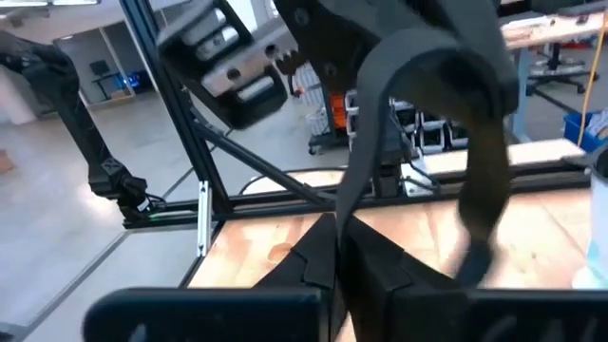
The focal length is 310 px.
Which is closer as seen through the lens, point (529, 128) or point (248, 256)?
point (248, 256)

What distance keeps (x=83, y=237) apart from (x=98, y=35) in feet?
11.955

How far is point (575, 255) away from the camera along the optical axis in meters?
0.412

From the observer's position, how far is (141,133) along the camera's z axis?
468.7 cm

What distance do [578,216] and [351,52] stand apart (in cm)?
54.2

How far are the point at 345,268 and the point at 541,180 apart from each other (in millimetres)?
603

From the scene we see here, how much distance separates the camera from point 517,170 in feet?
1.870

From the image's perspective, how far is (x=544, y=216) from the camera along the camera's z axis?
1.586 feet

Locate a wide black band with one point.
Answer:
(369, 123)

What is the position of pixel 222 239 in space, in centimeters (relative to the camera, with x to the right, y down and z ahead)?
(-17.0, 13.7, 62.9)

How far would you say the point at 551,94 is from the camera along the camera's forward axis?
2.703 meters

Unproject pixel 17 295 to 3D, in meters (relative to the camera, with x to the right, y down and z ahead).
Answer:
(-1.972, 0.842, 2.085)

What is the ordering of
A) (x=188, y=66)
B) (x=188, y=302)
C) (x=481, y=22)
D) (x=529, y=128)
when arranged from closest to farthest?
(x=188, y=302)
(x=481, y=22)
(x=188, y=66)
(x=529, y=128)

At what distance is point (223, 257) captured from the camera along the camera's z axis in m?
0.578

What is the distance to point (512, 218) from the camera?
49.6 cm

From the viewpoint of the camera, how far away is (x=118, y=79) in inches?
193.33

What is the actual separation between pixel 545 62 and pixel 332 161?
2431mm

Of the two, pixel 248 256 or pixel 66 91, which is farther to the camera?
pixel 66 91
